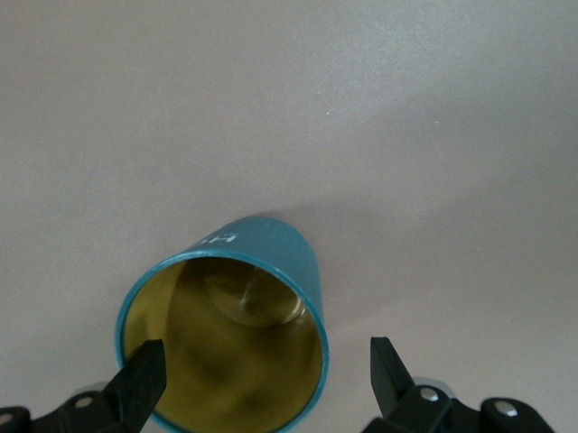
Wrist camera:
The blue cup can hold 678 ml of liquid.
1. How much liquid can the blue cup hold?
The blue cup can hold 678 ml of liquid.
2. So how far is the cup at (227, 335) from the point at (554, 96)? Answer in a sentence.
My estimate is 9.9 inches.
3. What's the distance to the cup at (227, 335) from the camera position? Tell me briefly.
Maybe 8.0 inches.
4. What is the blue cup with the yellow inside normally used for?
It is normally used for holding drinks.
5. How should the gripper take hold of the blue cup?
gently, without squeezing too hard
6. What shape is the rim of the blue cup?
round, like a circle
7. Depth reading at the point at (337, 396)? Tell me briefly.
Looks like 9.5 inches.
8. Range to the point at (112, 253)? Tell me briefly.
Maybe 9.0 inches.
